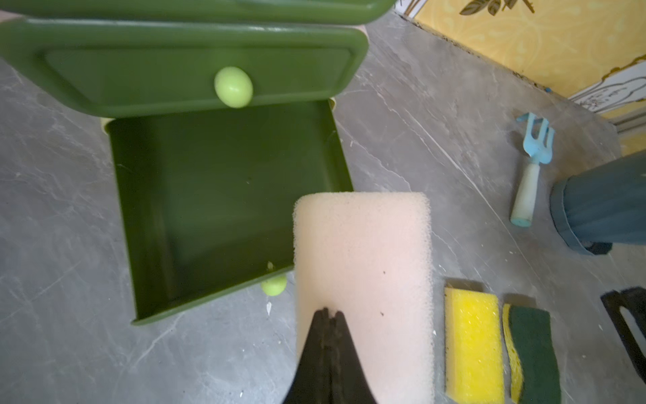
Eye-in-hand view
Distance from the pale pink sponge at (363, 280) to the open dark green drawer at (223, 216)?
184 millimeters
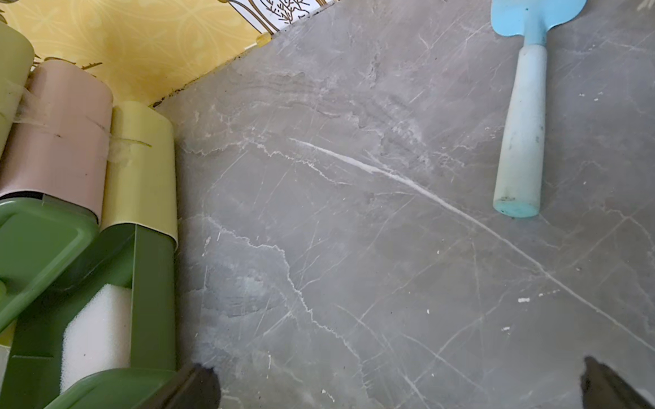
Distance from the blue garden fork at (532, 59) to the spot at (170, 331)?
352 millimeters
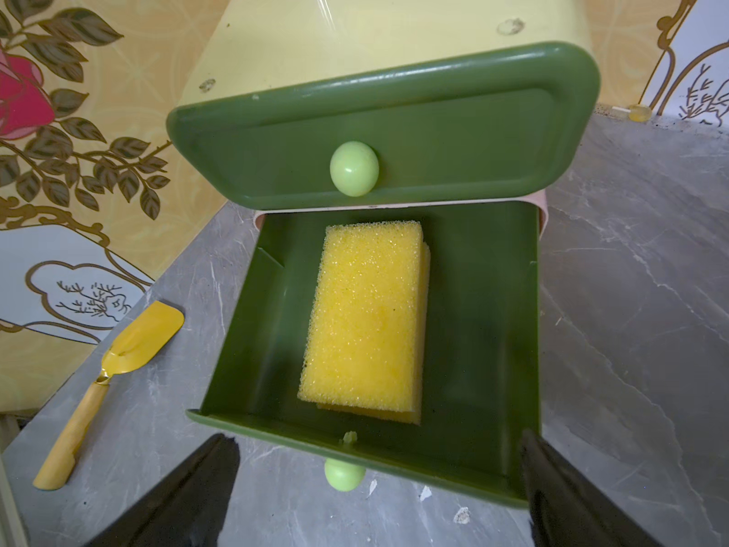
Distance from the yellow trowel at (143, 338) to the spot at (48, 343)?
179 millimeters
